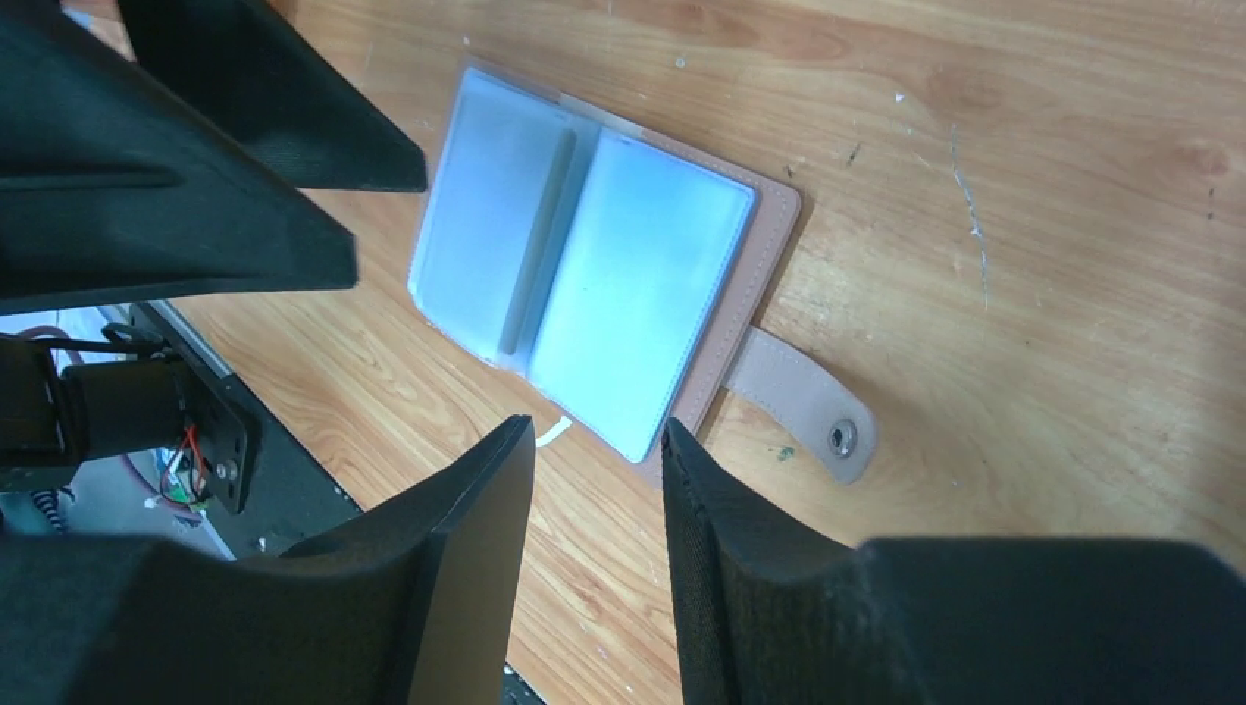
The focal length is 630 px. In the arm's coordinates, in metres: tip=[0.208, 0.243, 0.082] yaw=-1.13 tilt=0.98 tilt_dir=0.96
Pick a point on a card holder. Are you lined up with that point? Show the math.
Card holder: pixel (603, 238)
Spot straight below the gripper: (720, 401)
Error right in the picture ≈ -0.041 m
Error up in the picture ≈ 0.054 m
Picture right, in the arm's axes = (cos(yaw), sin(yaw)) = (cos(-1.13), sin(-1.13)) = (0.427, -0.904)
Picture up, in the arm's axes = (-sin(yaw), cos(yaw)) = (0.904, 0.427)
Move = error right * picture right + error up * picture up = -0.041 * (0.427, -0.904) + 0.054 * (0.904, 0.427) = (0.031, 0.060) m
Goal = tip + move = (0.208, 0.243) + (0.031, 0.060) = (0.239, 0.303) m
Distance to move = sqrt(0.031^2 + 0.060^2) = 0.068 m
Lined up (within 0.02 m)? 0.068 >= 0.02, so no
